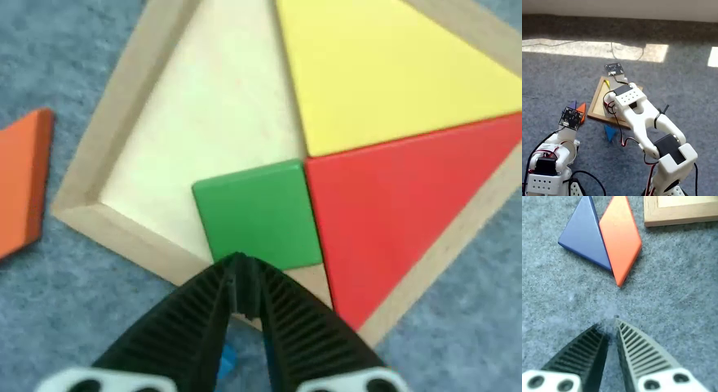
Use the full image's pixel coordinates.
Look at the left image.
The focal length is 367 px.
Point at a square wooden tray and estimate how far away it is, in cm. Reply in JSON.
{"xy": [110, 134], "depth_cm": 11.5}
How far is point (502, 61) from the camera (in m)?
0.101
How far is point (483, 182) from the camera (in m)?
0.109
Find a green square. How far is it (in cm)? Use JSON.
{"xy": [258, 214], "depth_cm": 11.6}
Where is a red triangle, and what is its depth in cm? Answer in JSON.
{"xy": [399, 204], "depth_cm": 11.2}
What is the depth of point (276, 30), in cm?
10.9
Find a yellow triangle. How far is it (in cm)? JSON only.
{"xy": [383, 71], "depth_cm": 10.3}
